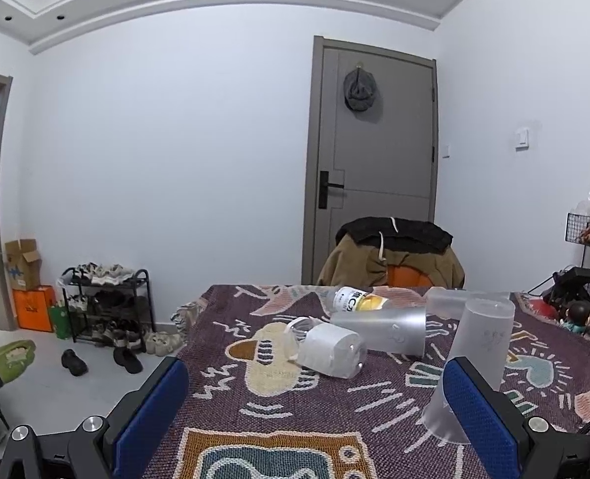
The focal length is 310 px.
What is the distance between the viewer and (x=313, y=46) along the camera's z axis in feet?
5.697

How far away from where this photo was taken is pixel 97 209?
1.775m

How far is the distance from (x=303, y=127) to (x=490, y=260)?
1.330 metres

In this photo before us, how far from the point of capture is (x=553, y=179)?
883 millimetres

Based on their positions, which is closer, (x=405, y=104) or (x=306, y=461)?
(x=306, y=461)

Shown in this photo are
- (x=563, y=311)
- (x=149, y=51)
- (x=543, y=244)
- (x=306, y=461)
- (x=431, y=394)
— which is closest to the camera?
(x=306, y=461)

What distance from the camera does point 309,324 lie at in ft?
1.366

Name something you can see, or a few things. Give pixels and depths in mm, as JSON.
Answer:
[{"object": "white bottle", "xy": [331, 350], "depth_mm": 368}, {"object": "yellow-label bottle", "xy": [355, 298], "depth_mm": 553}]

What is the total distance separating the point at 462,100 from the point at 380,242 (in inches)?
44.72

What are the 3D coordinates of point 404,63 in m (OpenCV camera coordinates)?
(0.738, -1.262, 1.782)

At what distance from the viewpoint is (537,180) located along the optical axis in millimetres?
983

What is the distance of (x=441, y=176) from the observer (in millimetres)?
1849

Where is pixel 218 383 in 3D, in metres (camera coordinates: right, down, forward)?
(-0.101, 0.182, 0.349)

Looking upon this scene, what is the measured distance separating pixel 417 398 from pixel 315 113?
178.3cm

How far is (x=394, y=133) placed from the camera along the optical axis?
1.858 meters

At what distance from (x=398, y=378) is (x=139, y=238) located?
1883 mm

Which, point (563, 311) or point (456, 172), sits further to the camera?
point (456, 172)

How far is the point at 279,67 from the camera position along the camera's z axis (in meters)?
1.751
